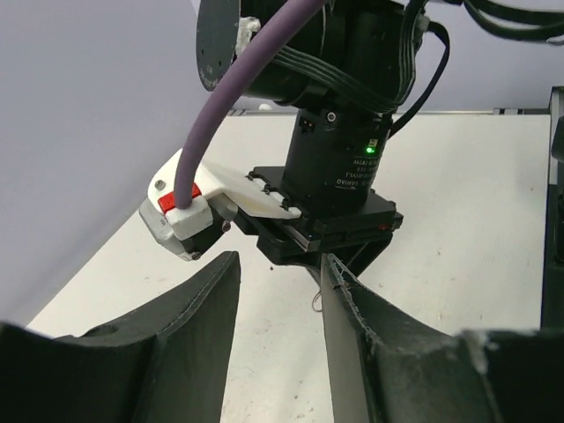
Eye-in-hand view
point (519, 301) observed depth: 42 cm
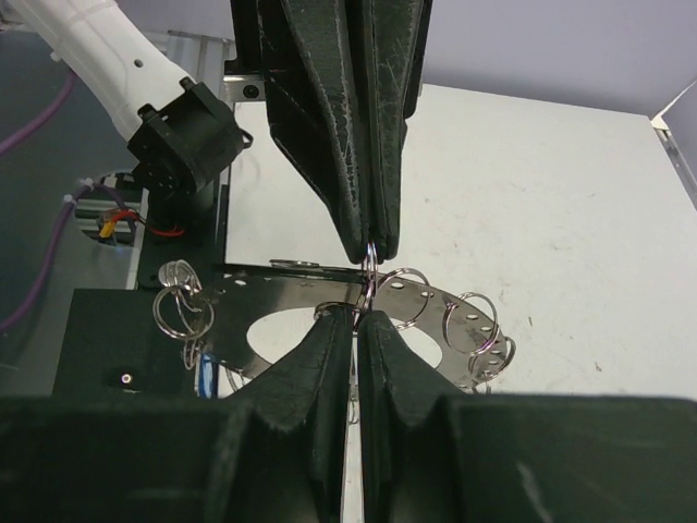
point (361, 224) observed depth: 14 cm
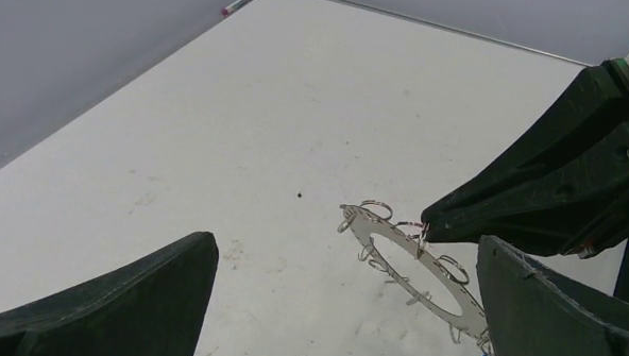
point (591, 22) observed depth: 67 cm
